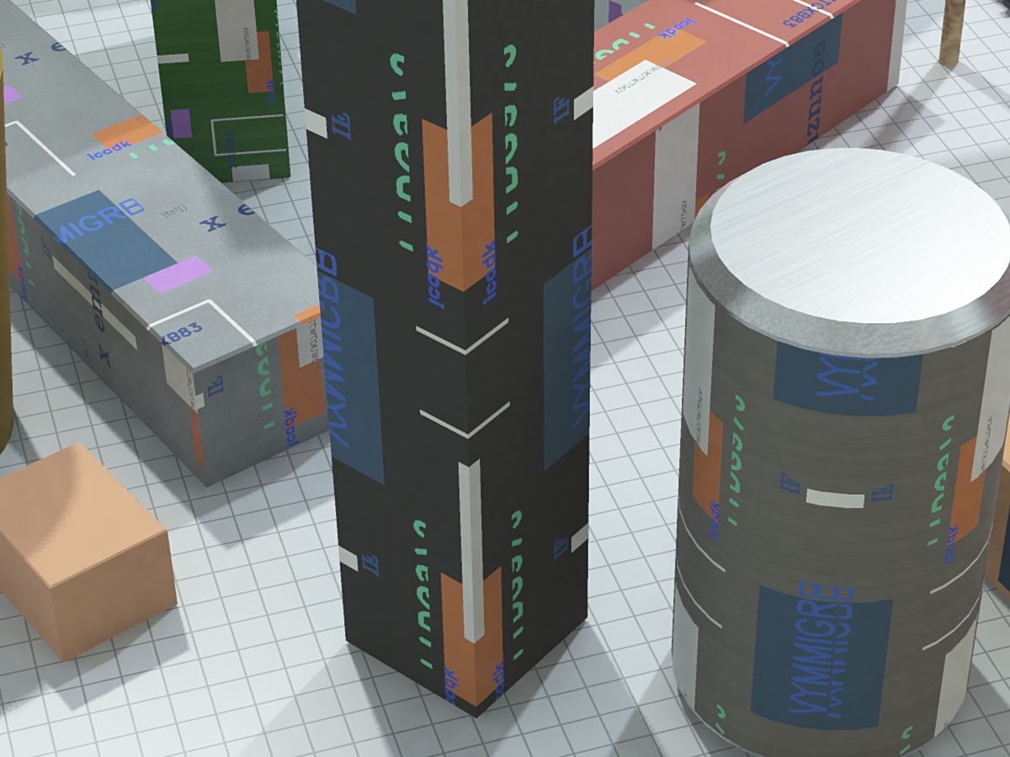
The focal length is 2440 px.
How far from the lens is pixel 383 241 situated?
0.47 m

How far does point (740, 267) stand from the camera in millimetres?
463

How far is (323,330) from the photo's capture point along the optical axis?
500 mm

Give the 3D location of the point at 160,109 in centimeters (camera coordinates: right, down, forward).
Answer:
(-10.4, -8.1, 73.3)

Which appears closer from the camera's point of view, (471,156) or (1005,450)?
(471,156)

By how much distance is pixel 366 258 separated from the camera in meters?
0.48

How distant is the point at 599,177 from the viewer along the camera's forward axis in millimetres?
638

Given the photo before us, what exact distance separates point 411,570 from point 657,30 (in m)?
0.22

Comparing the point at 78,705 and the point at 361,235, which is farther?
the point at 78,705

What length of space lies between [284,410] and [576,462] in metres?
0.10

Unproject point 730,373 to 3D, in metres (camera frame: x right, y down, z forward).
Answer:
(0.043, -0.001, 0.468)

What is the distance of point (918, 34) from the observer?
0.76 m

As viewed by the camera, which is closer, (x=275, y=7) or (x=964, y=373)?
(x=964, y=373)

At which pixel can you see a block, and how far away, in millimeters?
[80,553], 547 millimeters

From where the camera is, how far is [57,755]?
0.53 metres

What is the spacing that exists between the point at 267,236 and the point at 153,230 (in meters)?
0.03

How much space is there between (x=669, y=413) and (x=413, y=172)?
7.14 inches

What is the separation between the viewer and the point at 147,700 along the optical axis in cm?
54.5
